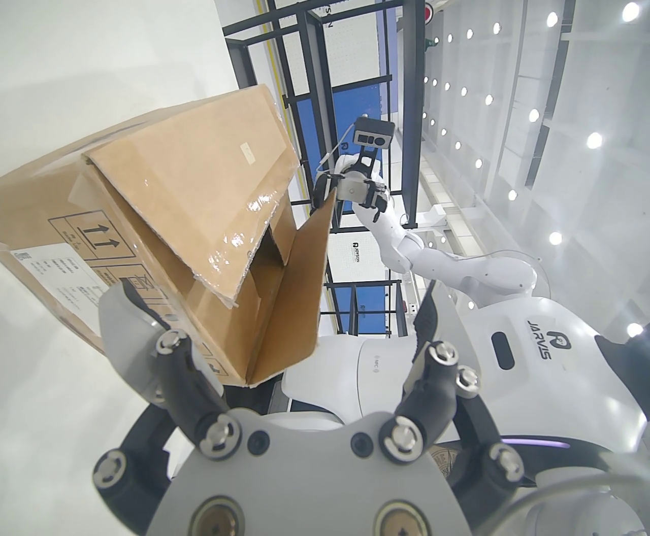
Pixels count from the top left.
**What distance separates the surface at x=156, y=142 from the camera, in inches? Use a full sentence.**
The surface at x=156, y=142 sits 5.7 in from the camera.

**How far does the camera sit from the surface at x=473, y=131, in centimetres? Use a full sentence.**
From the lens, the surface at x=473, y=131 is about 562.9 cm away.

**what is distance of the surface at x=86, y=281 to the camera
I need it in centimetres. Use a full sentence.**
Relative to the camera, the surface at x=86, y=281 sits at a depth of 17.1 cm.

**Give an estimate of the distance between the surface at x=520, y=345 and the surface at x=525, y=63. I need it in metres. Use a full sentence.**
The segment joining the surface at x=520, y=345 and the surface at x=525, y=63 has a length of 7.142 m.

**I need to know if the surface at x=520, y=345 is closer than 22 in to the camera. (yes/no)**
Yes.

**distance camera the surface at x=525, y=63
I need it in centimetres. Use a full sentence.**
The camera is separated from the surface at x=525, y=63 by 437.3 cm.

